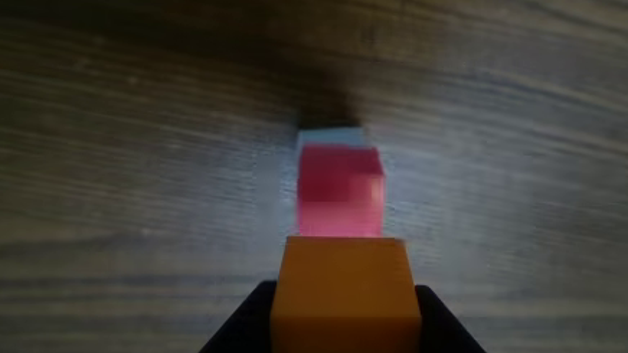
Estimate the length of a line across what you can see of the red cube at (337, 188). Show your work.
True size ~ 2.6 cm
Opposite edges: (297, 188), (383, 188)
Size in the image = 383 - 297 = 86 px
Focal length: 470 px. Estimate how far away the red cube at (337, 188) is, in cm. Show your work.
Distance = focal length * true size / size in the image = 470 * 2.6 / 86 = 14.2 cm
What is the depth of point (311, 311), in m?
0.08
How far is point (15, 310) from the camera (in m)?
0.20
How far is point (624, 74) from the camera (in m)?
0.18
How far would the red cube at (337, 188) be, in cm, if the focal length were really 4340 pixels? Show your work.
Distance = focal length * true size / size in the image = 4340 * 2.6 / 86 = 131.2 cm
